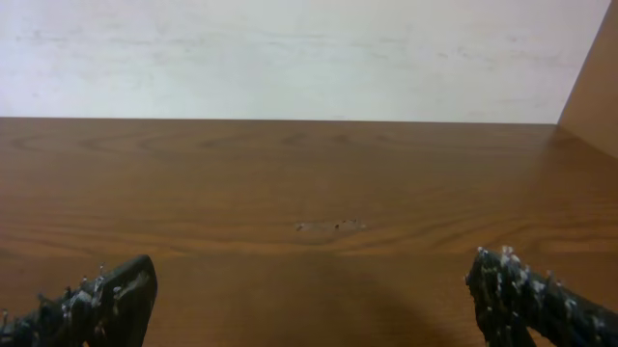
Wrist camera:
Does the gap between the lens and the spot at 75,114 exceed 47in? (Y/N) N
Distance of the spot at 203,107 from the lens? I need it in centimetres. 58.8cm
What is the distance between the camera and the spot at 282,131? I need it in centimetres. 57.1cm
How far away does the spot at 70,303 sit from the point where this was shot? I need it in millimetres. 66mm
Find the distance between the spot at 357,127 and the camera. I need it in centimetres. 59.6cm
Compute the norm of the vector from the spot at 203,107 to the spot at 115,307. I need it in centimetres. 55.5cm
